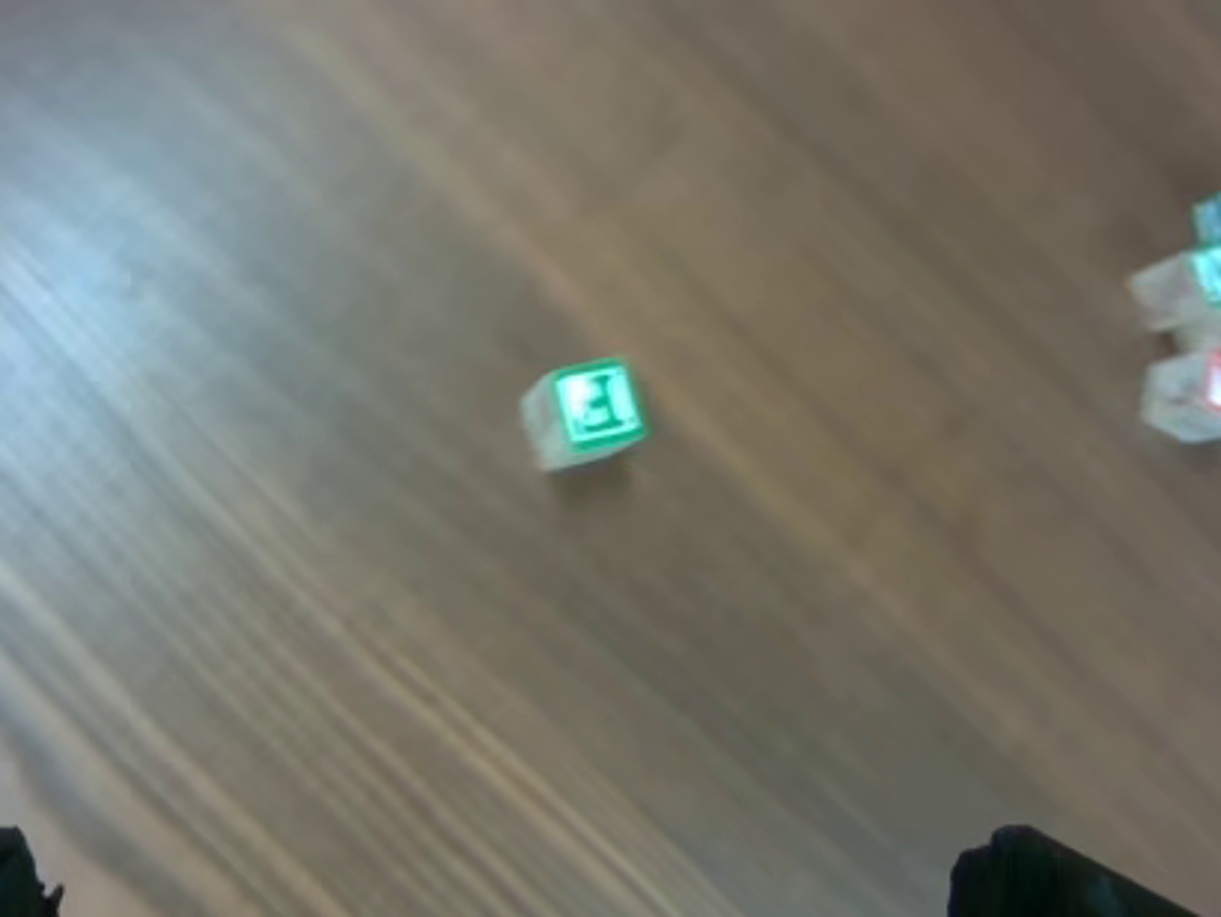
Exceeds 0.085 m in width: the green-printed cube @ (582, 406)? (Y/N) N
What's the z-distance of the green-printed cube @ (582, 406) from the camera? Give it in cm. approx. 33.3 cm
